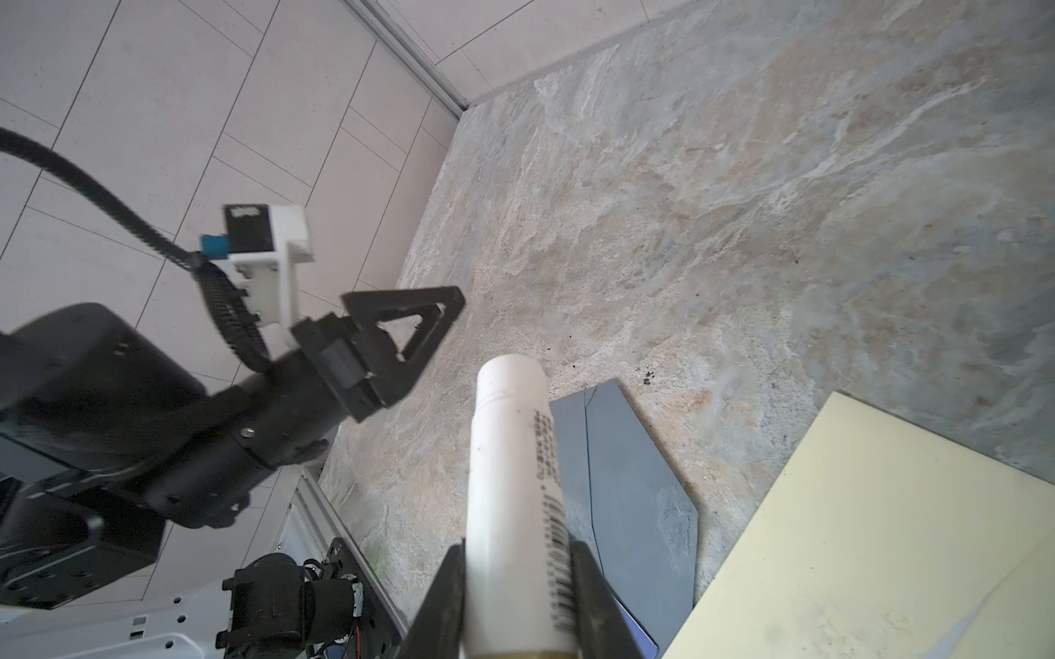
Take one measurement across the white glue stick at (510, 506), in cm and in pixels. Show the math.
Actual size ~ 2.3 cm
Edges: (467, 506), (562, 506)
Size in pixels = 562 - 467 = 95 px
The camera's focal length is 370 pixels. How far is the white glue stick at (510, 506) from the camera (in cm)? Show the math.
Distance = focal length * actual size / size in pixels = 370 * 2.3 / 95 = 9.0 cm
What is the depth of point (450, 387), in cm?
49.2
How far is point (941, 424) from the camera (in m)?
0.20
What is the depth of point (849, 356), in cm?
23.3
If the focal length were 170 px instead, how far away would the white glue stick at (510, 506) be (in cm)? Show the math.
Distance = focal length * actual size / size in pixels = 170 * 2.3 / 95 = 4.1 cm
